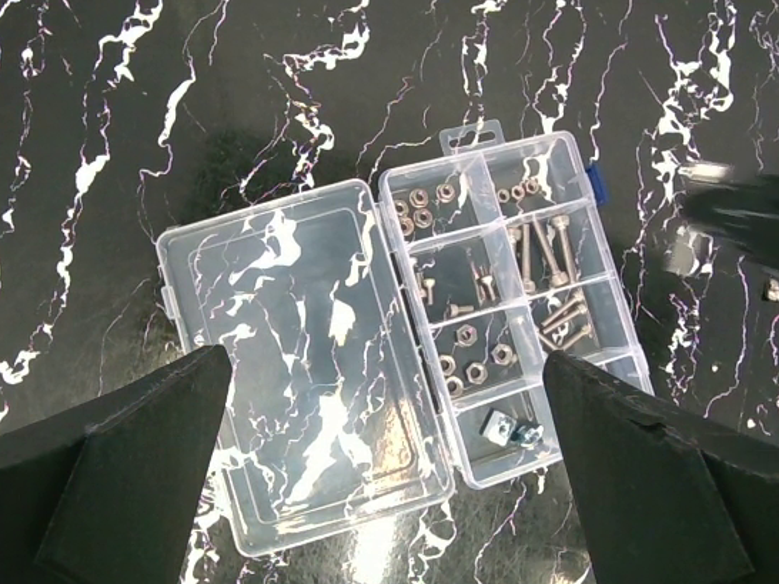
Would the gripper have to move left or right to meet the box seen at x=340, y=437?
=> left
Along the gripper's axis, how far is the box ahead of the jaws, in mm? Digits only.
=> 77
